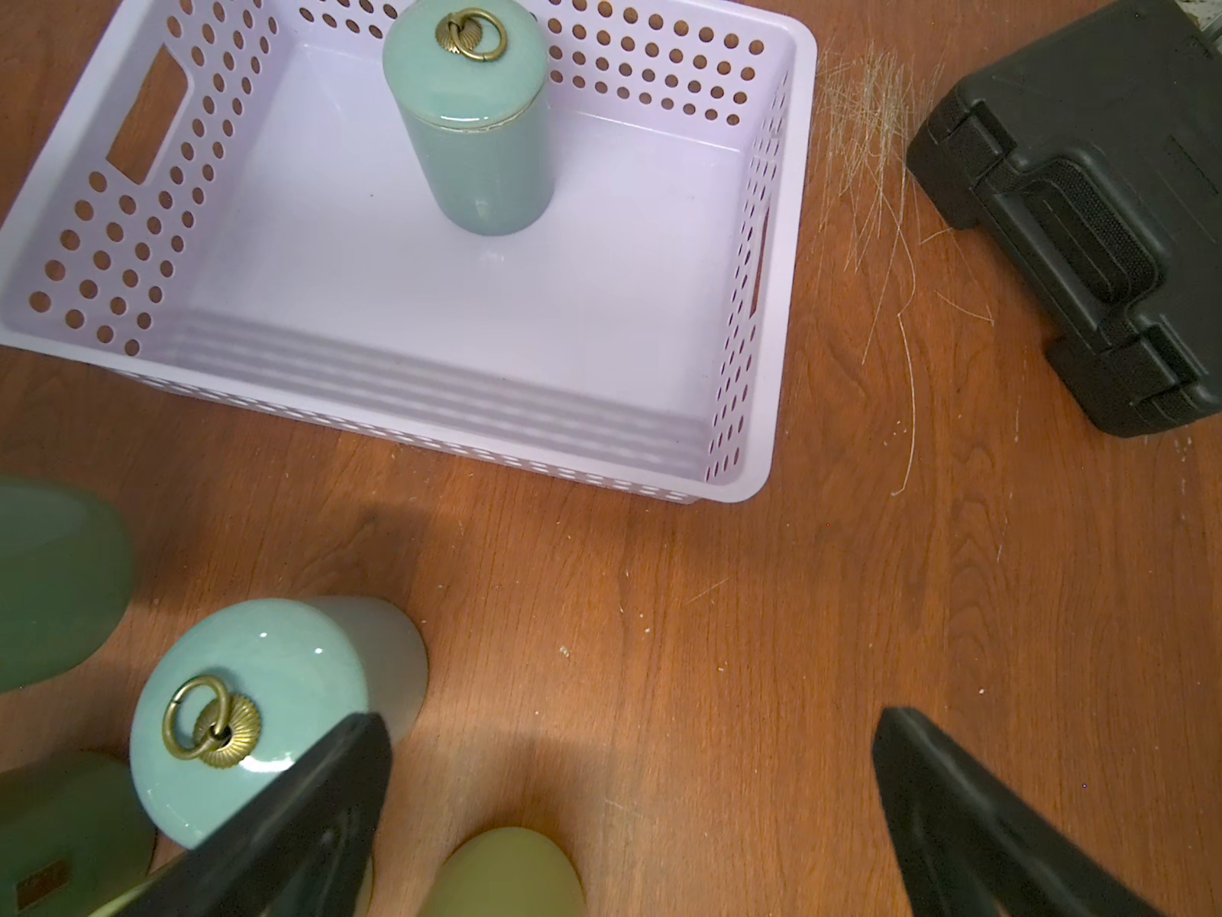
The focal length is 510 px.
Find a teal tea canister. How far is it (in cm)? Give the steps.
Pixel: (463, 55)
Opposite edges: (404, 120), (549, 112)
Size in pixels = sqrt((549 - 404)**2 + (120 - 112)**2) = 145 px
True size ~ 7.1 cm
Distance from the camera = focal length * true size / size in pixels = 510 * 7.1 / 145 = 25.0 cm
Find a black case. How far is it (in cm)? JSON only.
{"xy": [1191, 246], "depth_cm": 29.0}
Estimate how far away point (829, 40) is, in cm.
38.6
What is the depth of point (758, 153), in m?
0.316
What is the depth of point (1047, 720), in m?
0.291
